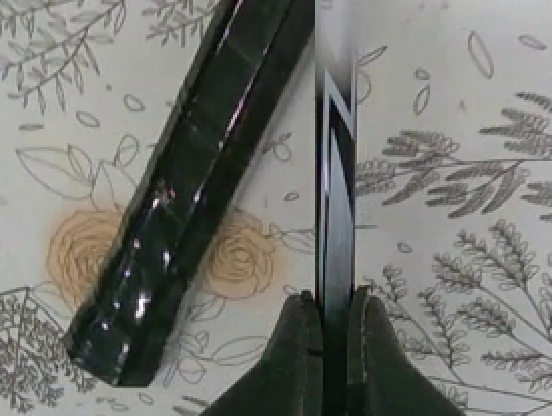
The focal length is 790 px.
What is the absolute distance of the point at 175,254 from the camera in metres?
0.218

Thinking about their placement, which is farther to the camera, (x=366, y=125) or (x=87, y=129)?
(x=87, y=129)

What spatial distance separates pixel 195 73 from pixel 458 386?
4.78 inches

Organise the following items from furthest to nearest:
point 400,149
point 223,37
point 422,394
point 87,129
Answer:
1. point 87,129
2. point 400,149
3. point 223,37
4. point 422,394

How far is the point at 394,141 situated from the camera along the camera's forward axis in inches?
8.60

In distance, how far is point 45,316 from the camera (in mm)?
264

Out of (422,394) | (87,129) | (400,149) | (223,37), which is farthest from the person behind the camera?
(87,129)

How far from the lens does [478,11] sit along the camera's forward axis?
0.202 meters

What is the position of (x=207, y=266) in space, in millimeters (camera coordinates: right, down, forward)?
(-20, 18, 244)

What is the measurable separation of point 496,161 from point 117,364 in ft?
0.400

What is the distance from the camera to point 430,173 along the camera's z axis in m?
0.218

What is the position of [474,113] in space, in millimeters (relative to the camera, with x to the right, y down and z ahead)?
(54, -26, 211)

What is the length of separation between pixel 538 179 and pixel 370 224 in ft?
0.161

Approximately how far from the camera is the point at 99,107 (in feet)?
0.777

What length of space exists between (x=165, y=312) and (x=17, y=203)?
0.210ft

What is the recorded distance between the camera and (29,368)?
272mm

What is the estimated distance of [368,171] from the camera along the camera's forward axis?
0.223 metres

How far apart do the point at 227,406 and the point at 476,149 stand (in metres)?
0.141

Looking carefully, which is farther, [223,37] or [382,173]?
[382,173]

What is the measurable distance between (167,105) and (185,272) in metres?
0.049

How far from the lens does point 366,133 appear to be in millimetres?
220

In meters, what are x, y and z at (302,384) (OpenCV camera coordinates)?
(0.003, 0.022, 0.099)

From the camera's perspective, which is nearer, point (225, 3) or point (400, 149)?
point (225, 3)
